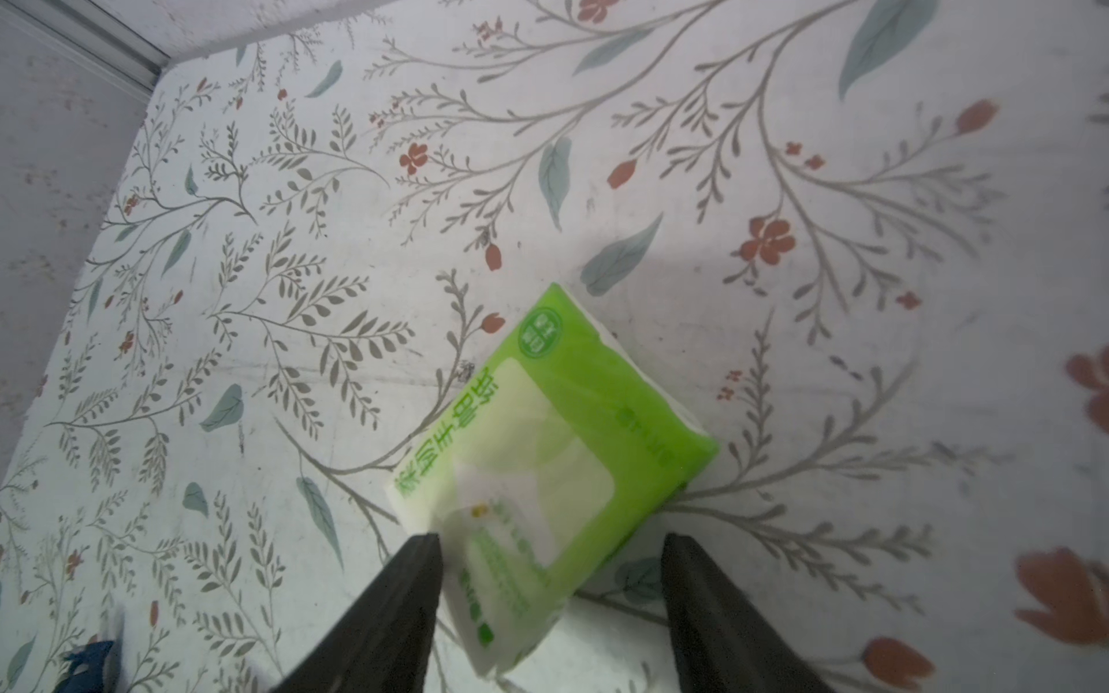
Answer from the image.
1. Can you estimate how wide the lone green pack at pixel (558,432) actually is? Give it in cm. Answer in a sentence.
The lone green pack at pixel (558,432) measures 6.3 cm across.
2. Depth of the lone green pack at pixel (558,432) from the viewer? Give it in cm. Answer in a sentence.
The lone green pack at pixel (558,432) has a depth from the camera of 8.7 cm.
